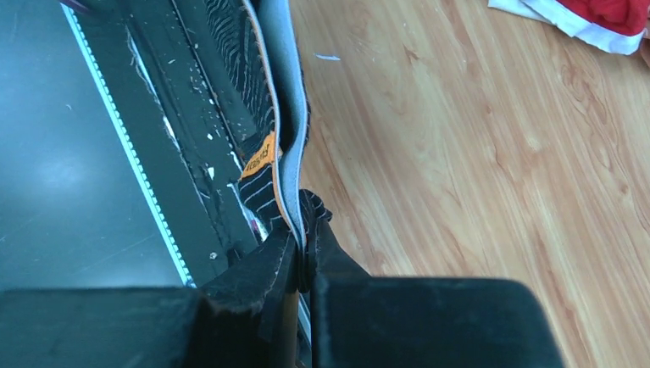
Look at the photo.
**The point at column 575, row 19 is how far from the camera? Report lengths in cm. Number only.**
38.7

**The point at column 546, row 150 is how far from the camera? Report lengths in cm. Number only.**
42.7

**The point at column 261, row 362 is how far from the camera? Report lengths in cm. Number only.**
6.2

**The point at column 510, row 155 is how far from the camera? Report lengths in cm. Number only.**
43.0

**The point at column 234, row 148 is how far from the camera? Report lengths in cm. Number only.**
45.5

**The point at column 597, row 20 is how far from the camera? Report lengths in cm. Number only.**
38.4

